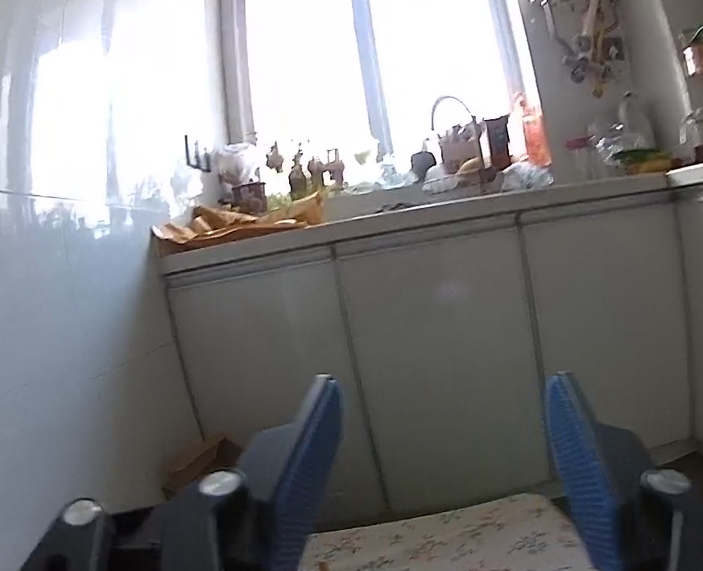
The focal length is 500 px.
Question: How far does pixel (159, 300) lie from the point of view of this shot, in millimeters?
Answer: roughly 1040 millimeters

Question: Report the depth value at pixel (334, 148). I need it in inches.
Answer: roughly 64.1 inches

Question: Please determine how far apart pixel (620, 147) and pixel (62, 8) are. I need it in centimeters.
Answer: roughly 142.0 centimeters

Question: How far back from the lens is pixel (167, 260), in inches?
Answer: roughly 41.7 inches

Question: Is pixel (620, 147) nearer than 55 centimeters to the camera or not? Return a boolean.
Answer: false

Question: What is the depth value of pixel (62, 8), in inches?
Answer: roughly 27.1 inches

